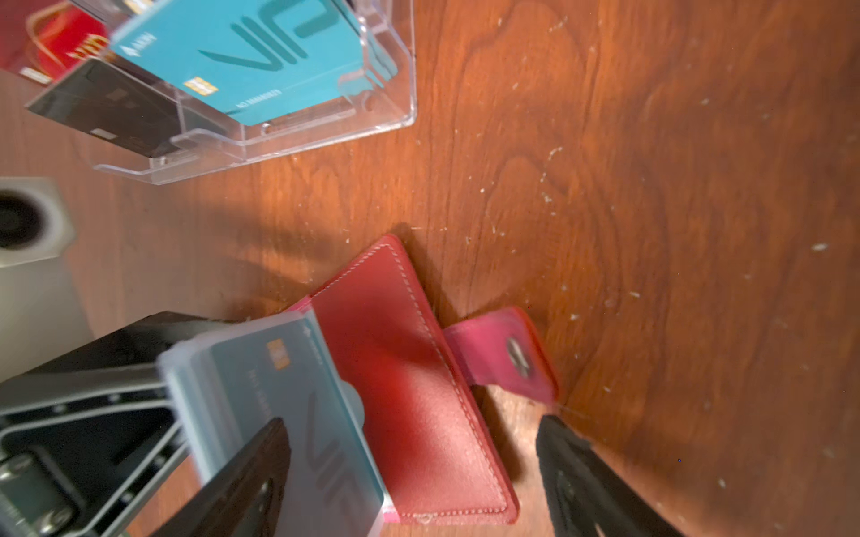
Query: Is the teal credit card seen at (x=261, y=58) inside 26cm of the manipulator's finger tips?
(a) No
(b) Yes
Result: b
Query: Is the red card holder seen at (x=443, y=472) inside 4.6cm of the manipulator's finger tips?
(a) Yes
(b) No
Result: a
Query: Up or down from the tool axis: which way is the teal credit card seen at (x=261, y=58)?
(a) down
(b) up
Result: b
